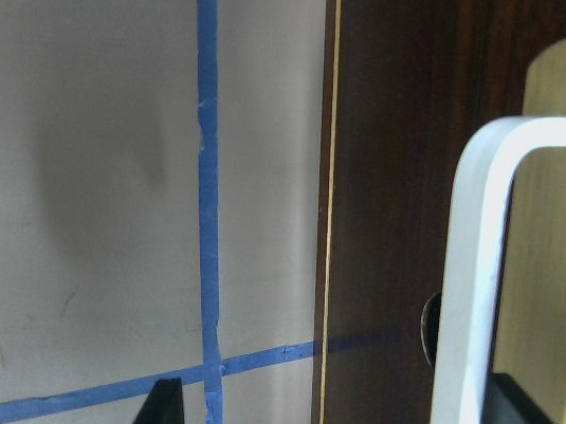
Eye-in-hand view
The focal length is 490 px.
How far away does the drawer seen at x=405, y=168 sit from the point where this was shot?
Roughly 20.6 cm from the viewpoint.

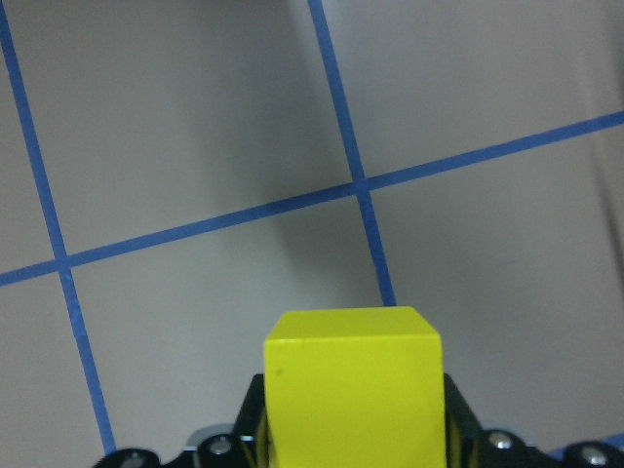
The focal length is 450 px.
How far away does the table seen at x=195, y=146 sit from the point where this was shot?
Roughly 35.0 cm from the viewpoint.

